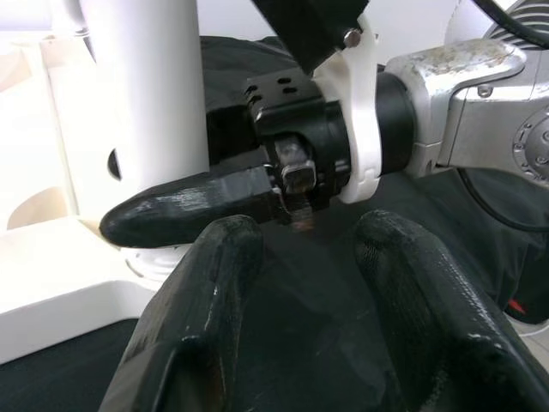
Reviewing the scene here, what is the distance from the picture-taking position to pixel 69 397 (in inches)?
5.81

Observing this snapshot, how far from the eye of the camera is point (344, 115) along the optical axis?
0.434ft

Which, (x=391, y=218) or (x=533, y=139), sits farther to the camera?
(x=533, y=139)

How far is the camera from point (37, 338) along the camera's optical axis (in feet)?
0.516

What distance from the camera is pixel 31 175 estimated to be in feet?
0.766

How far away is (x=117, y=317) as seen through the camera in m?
0.173

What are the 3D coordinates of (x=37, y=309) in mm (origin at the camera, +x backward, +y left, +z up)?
(-150, 104, -44)

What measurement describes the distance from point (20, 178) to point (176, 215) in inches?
7.03

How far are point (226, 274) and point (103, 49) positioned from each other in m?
0.086

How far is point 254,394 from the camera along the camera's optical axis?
0.155 metres

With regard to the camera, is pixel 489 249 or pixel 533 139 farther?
pixel 489 249

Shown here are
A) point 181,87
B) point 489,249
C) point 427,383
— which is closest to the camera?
point 427,383

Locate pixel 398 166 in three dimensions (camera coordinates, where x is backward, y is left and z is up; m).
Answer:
(-0.151, -0.052, 0.018)

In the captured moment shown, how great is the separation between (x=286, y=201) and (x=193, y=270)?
68 mm

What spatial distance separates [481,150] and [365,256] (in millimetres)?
92

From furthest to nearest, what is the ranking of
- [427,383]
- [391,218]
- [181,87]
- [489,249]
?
[489,249] > [181,87] > [391,218] > [427,383]

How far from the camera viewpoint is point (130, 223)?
4.67 inches

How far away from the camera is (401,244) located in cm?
7.5

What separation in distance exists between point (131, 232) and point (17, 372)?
9.7 cm

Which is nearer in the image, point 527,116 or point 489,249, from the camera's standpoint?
point 527,116

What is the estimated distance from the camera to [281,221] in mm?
131

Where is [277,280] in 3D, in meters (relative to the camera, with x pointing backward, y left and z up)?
(-0.205, 0.000, -0.043)

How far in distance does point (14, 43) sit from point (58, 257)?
0.373 metres
